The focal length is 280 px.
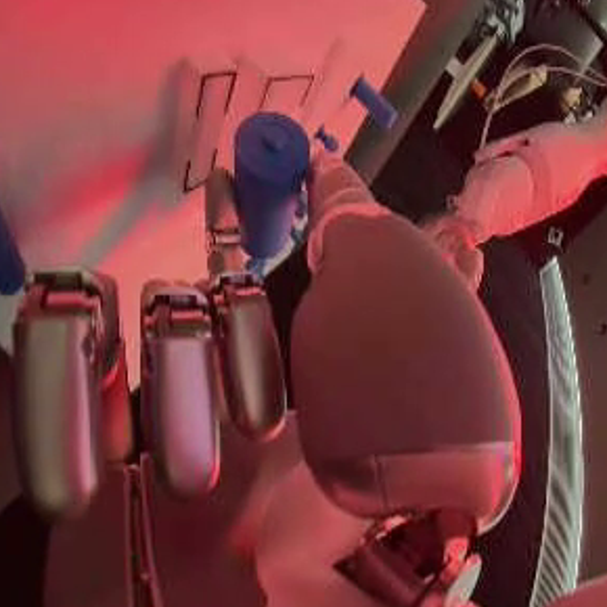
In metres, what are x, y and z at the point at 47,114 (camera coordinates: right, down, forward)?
(-0.085, -0.047, 0.060)

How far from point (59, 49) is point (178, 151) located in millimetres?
72

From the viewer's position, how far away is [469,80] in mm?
1209

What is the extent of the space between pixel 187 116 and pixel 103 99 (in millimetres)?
38

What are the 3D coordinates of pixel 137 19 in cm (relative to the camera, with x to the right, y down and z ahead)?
(-5.6, -7.6, 6.4)

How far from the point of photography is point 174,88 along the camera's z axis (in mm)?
97

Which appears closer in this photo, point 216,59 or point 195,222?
point 216,59

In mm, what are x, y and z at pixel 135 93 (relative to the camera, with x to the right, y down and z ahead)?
(-66, -64, 84)

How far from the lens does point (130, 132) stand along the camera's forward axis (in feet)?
0.311

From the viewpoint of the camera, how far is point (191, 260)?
0.710ft

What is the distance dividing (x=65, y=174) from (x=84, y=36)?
0.045 m

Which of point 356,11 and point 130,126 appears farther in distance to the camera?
point 356,11

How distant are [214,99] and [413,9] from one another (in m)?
0.243

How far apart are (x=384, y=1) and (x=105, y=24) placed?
20.4 centimetres

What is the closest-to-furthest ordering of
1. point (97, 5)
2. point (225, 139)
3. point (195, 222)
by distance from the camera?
point (97, 5), point (225, 139), point (195, 222)

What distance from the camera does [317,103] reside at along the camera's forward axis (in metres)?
0.194

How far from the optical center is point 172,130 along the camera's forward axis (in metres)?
0.113

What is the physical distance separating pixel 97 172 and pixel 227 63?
0.068 m

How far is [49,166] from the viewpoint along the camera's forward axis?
0.236ft

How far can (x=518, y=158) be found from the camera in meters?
0.330

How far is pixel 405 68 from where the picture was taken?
306 millimetres

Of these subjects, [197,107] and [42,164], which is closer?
[42,164]

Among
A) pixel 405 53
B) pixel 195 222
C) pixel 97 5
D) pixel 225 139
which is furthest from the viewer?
pixel 405 53
